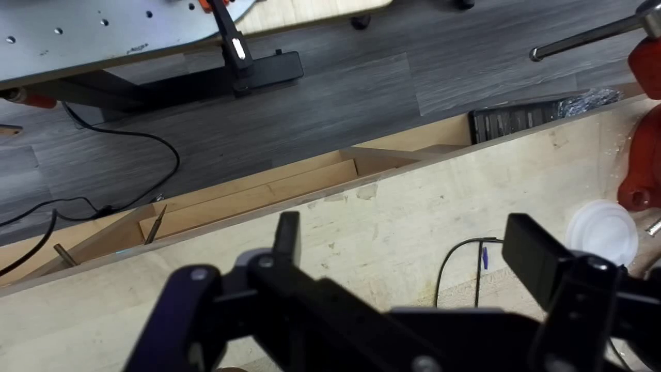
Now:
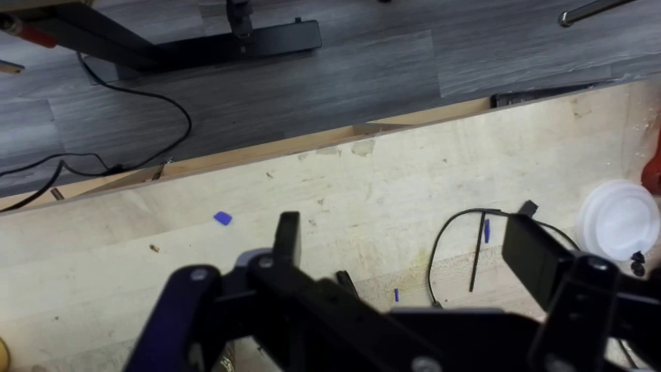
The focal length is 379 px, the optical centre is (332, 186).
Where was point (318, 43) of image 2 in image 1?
[300, 72]
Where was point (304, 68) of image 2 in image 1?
[287, 97]
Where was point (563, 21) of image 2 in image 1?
[533, 57]
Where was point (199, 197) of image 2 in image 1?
[217, 252]
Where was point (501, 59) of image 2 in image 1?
[473, 75]
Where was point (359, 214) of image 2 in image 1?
[368, 253]
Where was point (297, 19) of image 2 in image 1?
[278, 51]
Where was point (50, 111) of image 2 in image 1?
[34, 157]
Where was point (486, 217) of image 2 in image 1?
[483, 245]
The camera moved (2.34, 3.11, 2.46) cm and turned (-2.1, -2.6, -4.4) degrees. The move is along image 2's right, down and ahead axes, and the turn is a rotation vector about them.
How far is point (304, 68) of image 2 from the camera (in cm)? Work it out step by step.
In image 1: (287, 97)
Lens distortion: small
Corrected for the turn = (287, 97) rotated by (2.1, 2.6, 4.4) degrees = (312, 80)
Parallax in y = 80 − 68 = 12 px
Pixels from centre = 80 − 186 = -106 px
Depth = (focal length × move down − pixels from centre × move ahead) ÷ parallax = (379 × 3.11 − (-106) × 2.46) ÷ 12 = (1178.69 − (-260.76)) ÷ 12 = 1439.45 ÷ 12 = 120.0 cm
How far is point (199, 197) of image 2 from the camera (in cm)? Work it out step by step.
In image 1: (217, 252)
Lens distortion: small
Corrected for the turn = (217, 252) rotated by (2.1, 2.6, 4.4) degrees = (232, 229)
Parallax in x = 232 − 199 = 33 px
Pixels from centre = 232 − 332 = -100 px
Depth = (focal length × move right − pixels from centre × move ahead) ÷ parallax = (379 × 2.34 − (-100) × 2.46) ÷ 33 = (886.86 − (-246)) ÷ 33 = 1132.86 ÷ 33 = 34.3 cm
